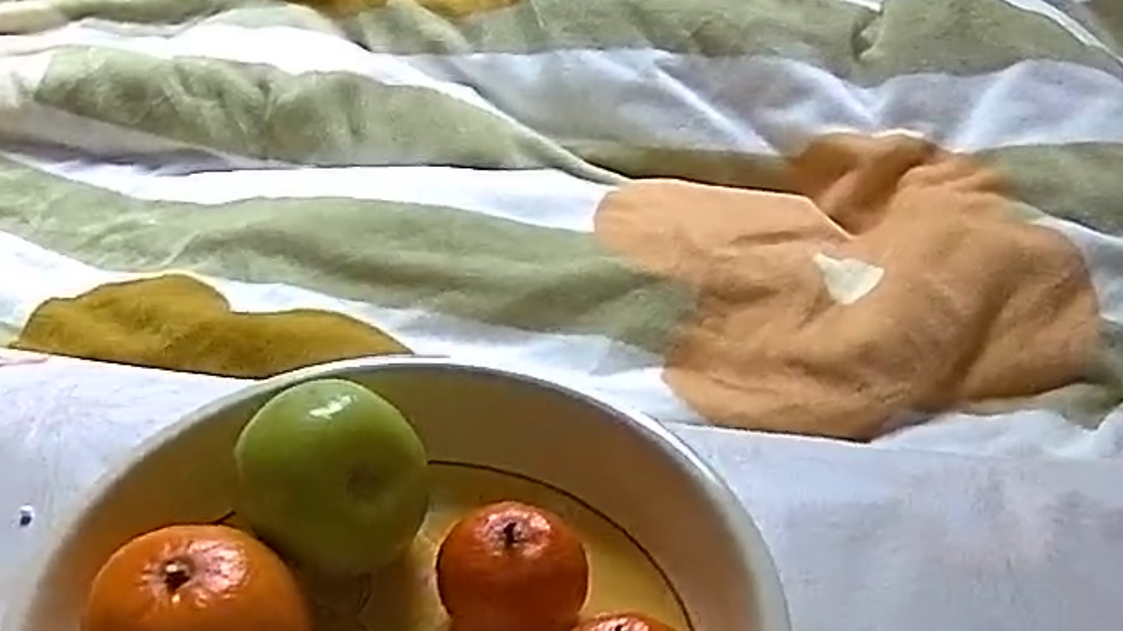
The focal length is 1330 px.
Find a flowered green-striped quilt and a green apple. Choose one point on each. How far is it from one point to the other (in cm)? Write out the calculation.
Flowered green-striped quilt: pixel (997, 128), depth ≈ 78.0 cm
Green apple: pixel (329, 465), depth ≈ 34.1 cm
Difference in the image plane ≈ 38.1 cm
Depth difference = 78.0 - 34.1 = 43.9 cm
Total distance = √(difference in the image plane² + depth difference²) = √(38.1² + 43.9²) = 58.1 cm
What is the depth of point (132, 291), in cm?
76.4
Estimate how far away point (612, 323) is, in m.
0.701
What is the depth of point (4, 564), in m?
0.385
